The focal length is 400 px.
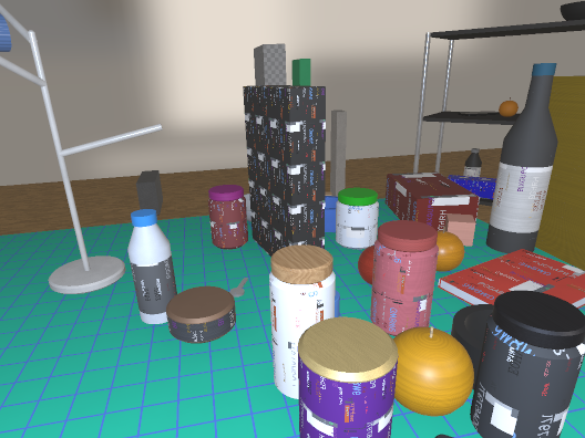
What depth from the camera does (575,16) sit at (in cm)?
132.7

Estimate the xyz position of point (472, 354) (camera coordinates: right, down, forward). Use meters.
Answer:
(0.174, 0.132, 0.387)

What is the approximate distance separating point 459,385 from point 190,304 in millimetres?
310

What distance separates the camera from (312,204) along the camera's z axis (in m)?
0.59

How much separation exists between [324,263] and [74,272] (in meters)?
0.47

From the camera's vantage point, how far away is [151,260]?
1.577 ft

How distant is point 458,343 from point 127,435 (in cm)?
30.8

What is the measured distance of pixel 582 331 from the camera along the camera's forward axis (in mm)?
283

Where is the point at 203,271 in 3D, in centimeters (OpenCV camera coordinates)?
(-14.7, 8.7, 64.8)

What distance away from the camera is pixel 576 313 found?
11.86 inches

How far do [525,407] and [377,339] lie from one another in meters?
0.12

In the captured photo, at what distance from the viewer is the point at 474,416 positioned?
1.130 feet

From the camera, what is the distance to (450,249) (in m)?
0.60

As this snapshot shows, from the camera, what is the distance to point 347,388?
26.5 cm

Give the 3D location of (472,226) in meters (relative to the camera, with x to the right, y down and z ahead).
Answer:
(0.316, 0.013, 0.708)

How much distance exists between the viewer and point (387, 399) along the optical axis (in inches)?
11.05
